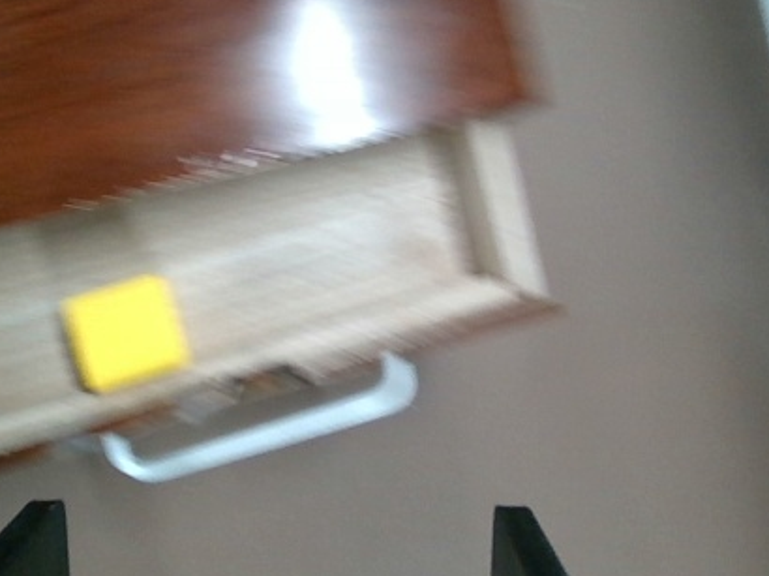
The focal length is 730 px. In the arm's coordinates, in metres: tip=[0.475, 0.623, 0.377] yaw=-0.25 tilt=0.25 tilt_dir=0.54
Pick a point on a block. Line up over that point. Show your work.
Block: pixel (124, 331)
Spot straight below the gripper: (238, 401)
Error right in the picture ~ -0.059 m
Error up in the picture ~ 0.038 m
Picture right, in the arm's axes = (cos(yaw), sin(yaw)) = (cos(-0.25), sin(-0.25)) = (0.969, -0.247)
Picture up, in the arm's axes = (-sin(yaw), cos(yaw)) = (0.247, 0.969)
Move = error right * picture right + error up * picture up = -0.059 * (0.969, -0.247) + 0.038 * (0.247, 0.969) = (-0.048, 0.051) m
Target = tip + move = (0.475, 0.623) + (-0.048, 0.051) = (0.427, 0.674) m
Distance to move = sqrt((-0.048)**2 + 0.051**2) = 0.070 m
Lined up before moving (within 0.02 m)? 0.070 >= 0.02, so no
